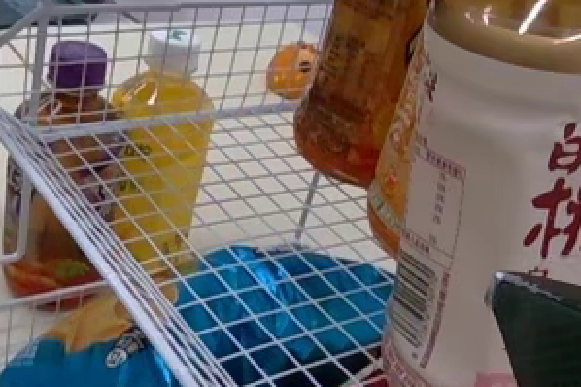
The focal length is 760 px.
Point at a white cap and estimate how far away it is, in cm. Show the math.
Pixel: (171, 53)
Edges: (146, 52), (199, 52)
Apparent size = 199 − 146 = 53 px
Real size ≈ 2.8 cm
Depth = focal length × real size / apparent size = 760 × 2.8 / 53 = 40.2 cm
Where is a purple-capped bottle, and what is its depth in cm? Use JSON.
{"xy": [51, 263], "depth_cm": 41.2}
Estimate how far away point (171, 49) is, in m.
0.405
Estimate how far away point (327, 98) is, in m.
0.311
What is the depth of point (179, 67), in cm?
40.9
